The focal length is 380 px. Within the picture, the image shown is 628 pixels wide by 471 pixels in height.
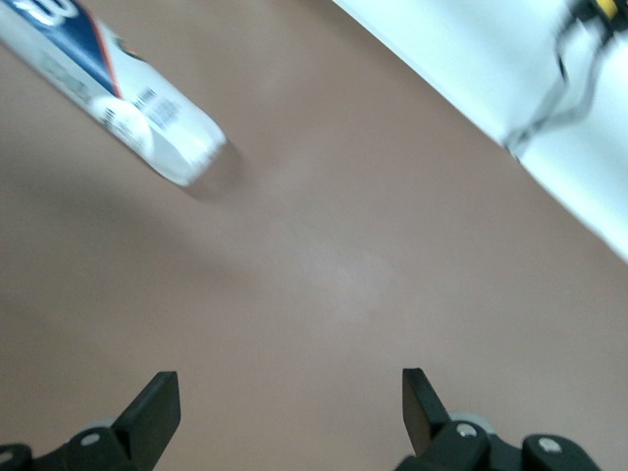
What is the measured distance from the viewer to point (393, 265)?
0.481 metres

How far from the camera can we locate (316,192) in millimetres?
456

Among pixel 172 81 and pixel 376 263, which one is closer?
pixel 172 81

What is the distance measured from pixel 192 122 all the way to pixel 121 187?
114 millimetres

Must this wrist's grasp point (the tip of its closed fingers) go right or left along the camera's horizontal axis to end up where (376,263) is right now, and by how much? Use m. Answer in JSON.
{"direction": "right", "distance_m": 0.086}

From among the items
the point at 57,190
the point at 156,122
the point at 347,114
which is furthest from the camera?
the point at 347,114

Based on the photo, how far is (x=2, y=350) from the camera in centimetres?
38.6

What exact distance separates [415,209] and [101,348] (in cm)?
39.9

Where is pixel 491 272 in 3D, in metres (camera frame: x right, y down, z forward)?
(0.237, 0.048, 0.513)

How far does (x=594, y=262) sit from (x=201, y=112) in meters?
0.573

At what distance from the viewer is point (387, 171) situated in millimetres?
475

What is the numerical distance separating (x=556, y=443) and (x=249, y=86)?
0.430m

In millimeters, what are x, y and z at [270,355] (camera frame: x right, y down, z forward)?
(-55, 141, 450)

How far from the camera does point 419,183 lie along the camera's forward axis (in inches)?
19.11

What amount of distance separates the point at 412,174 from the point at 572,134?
0.676 ft

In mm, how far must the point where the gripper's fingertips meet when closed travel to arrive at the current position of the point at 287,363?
306

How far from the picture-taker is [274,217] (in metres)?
0.446

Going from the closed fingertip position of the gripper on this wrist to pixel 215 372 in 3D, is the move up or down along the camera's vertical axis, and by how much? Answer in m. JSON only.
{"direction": "down", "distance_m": 0.096}

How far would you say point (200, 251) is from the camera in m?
0.428

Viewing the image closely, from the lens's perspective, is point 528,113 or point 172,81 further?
point 528,113

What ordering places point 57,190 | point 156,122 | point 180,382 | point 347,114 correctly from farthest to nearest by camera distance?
point 347,114 > point 180,382 > point 57,190 > point 156,122

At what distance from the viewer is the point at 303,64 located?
1.468ft

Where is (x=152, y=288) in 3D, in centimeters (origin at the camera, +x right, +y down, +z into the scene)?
(-18.1, 5.7, 41.8)

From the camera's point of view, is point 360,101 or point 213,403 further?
point 360,101

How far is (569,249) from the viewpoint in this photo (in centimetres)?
54.0

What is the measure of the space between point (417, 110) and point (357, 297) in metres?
0.249

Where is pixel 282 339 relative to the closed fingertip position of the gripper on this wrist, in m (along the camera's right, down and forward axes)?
(-0.030, 0.062, 0.288)
